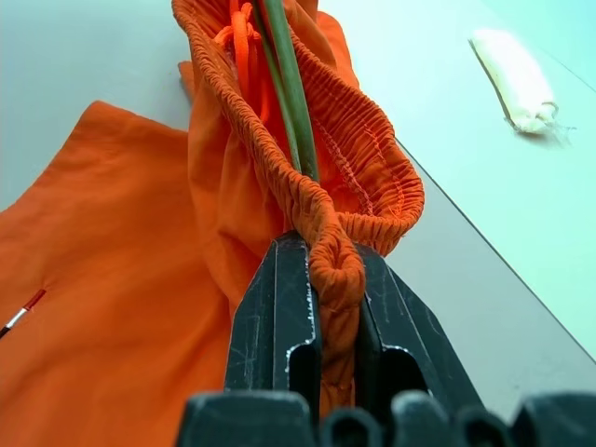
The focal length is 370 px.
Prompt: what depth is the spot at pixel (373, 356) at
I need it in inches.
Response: About 2.3 in

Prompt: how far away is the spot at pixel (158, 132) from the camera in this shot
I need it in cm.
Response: About 25.1 cm

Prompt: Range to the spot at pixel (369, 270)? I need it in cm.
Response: About 7.0 cm

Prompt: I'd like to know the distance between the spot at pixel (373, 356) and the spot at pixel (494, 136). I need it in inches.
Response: About 15.9 in

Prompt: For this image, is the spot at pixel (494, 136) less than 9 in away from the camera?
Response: No

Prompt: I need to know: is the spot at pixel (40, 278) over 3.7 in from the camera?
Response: Yes

